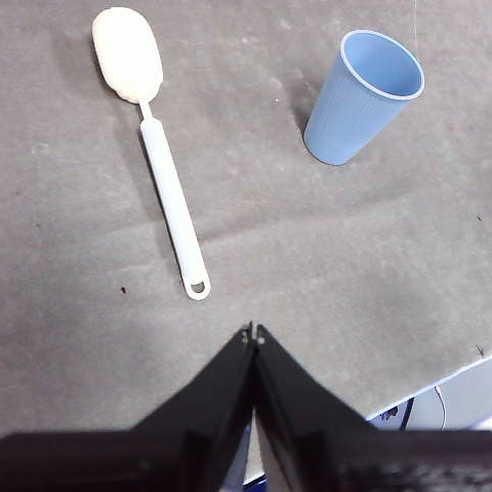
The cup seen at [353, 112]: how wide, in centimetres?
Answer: 6.8 centimetres.
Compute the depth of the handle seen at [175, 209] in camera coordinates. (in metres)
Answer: 0.370 metres.
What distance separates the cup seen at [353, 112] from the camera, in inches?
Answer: 16.1 inches.
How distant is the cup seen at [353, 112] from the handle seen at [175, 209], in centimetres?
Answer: 17.8 centimetres.
